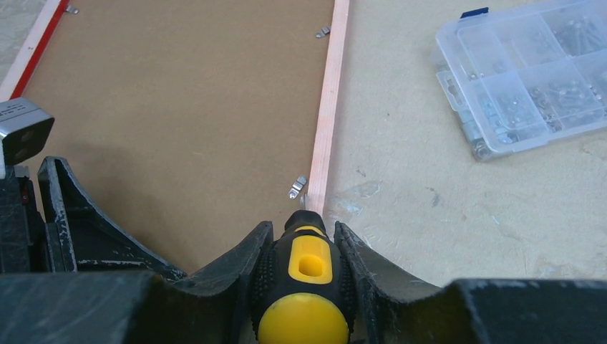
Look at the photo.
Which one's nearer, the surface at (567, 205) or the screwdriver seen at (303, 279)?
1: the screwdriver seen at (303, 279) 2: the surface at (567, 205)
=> 1
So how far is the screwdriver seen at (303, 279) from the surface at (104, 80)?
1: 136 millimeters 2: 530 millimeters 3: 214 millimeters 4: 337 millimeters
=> 4
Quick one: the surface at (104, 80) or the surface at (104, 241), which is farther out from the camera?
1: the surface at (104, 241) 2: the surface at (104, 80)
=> 2
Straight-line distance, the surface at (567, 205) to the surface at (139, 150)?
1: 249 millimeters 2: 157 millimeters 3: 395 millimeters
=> 3
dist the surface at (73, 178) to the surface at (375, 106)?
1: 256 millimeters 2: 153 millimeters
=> 1
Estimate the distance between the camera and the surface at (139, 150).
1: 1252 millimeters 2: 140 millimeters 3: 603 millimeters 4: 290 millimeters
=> 4
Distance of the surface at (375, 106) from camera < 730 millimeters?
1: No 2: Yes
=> 2
